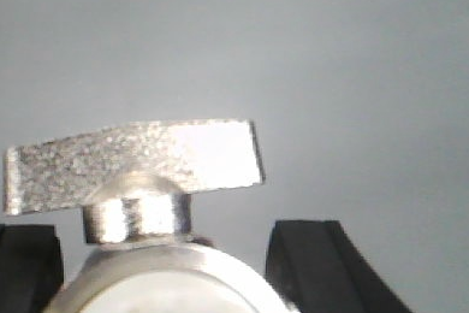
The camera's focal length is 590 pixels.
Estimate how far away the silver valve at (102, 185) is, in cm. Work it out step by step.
Real span: about 6.7 cm
Edges: (5, 199), (260, 165)
Span in the image = sqrt((260 - 5)^2 + (199 - 165)^2) = 257 px
Depth = focal length * real span / span in the image = 590 * 6.7 / 257 = 15.4 cm
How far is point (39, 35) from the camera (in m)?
1.446
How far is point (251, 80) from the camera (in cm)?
136.8
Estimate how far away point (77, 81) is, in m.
1.384
